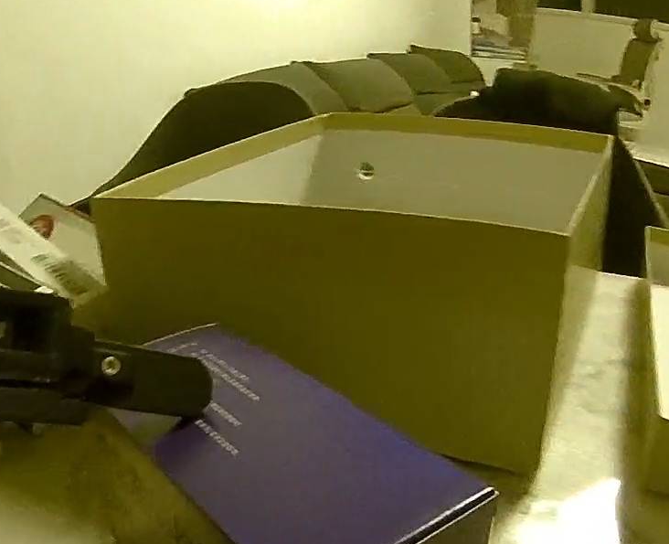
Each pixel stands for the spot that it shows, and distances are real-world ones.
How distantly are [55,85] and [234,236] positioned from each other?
1.086m

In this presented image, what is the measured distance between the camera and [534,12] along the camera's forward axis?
4715mm

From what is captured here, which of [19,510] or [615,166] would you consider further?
[615,166]

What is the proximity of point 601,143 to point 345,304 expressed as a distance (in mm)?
306

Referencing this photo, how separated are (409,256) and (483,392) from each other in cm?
6.8

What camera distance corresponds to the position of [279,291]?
32.1 cm

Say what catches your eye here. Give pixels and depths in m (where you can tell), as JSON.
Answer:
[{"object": "purple box", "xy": [309, 484]}, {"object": "open cardboard box", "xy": [355, 264], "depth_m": 0.299}]

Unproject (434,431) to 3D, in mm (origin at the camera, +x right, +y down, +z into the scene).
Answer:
(47, 73, 311)

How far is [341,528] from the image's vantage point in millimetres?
134

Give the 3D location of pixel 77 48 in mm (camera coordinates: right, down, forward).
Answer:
(-502, -472, 1259)

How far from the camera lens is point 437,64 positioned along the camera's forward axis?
3.171 metres

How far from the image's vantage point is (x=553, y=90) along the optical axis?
997 mm

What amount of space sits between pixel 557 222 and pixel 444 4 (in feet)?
11.492

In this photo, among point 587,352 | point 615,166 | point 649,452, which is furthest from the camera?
point 615,166

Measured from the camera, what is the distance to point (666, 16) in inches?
173.07

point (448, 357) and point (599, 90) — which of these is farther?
point (599, 90)

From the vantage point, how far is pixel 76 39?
1.253m

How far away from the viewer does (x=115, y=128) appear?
141.1 cm
